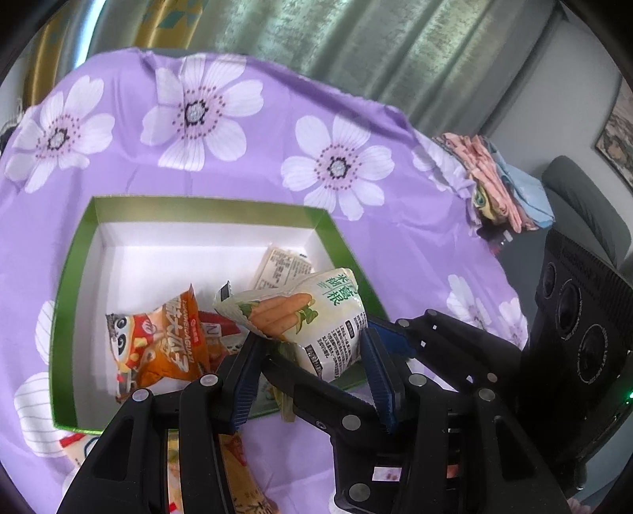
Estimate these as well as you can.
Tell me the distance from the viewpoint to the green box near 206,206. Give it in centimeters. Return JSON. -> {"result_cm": 22.1}
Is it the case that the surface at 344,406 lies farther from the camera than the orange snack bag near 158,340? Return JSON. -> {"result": false}
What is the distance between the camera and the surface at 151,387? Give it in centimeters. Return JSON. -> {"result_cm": 14.9}
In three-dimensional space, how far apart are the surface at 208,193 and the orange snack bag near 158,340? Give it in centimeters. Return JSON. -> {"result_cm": 25.5}
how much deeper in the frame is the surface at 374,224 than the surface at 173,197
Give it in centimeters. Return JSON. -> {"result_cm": 25.0}
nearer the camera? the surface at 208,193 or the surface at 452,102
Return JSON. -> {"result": "surface at 208,193"}
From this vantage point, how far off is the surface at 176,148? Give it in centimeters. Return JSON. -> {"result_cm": 34.1}
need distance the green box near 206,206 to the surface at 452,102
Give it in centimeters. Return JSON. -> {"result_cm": 124.7}
